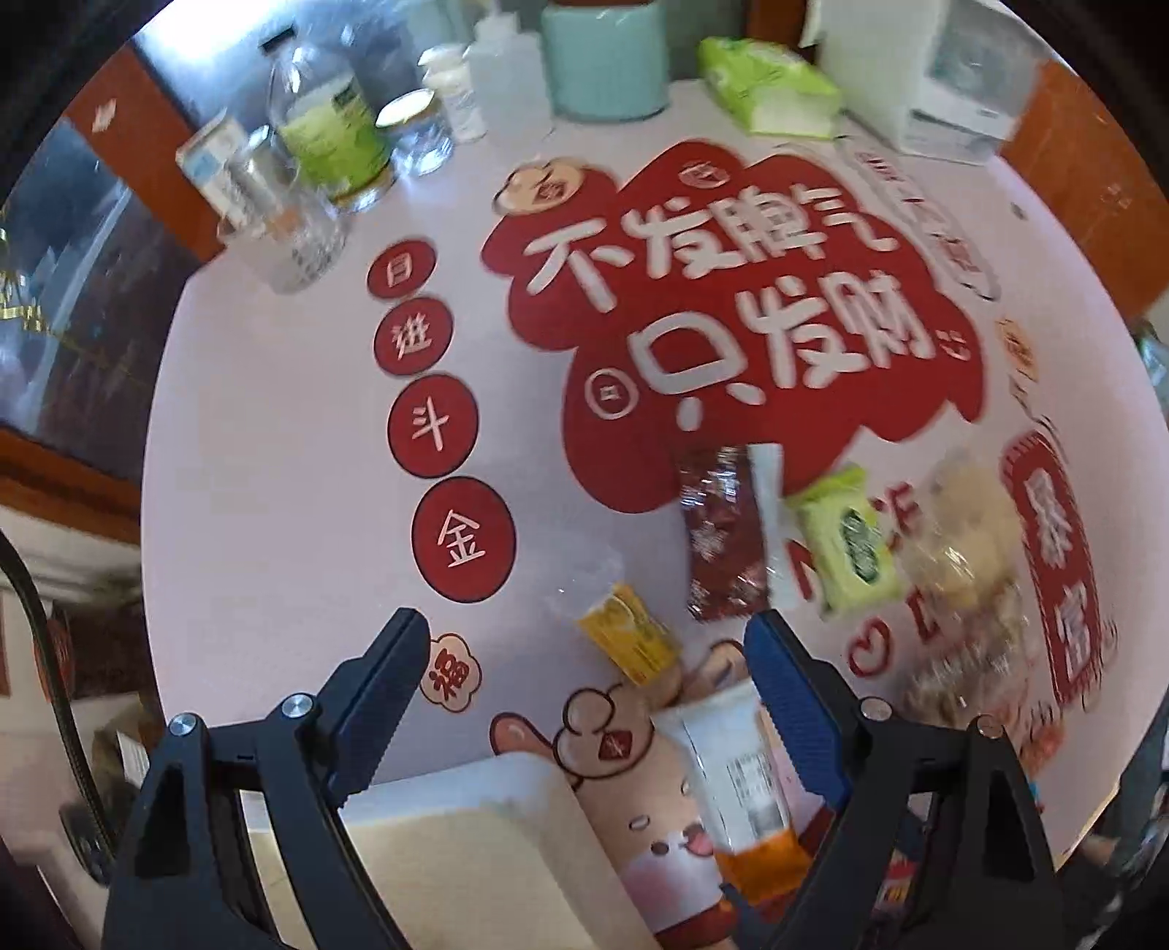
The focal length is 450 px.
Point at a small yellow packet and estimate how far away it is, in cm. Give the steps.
Position in the image: (631, 640)
Edges: (609, 658), (655, 617)
Span in the image = √((655 - 609)² + (658 - 617)²) = 62 px
True span ≈ 2.6 cm
Depth = focal length · true span / span in the image = 450 · 2.6 / 62 = 18.9 cm
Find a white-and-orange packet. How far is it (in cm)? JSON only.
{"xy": [739, 788], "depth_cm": 15.9}
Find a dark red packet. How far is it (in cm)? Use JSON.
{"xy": [720, 541], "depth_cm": 19.1}
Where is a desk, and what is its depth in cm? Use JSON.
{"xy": [291, 438], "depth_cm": 24.4}
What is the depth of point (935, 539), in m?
0.175
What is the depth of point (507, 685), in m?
0.198
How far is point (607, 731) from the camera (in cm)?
18.9
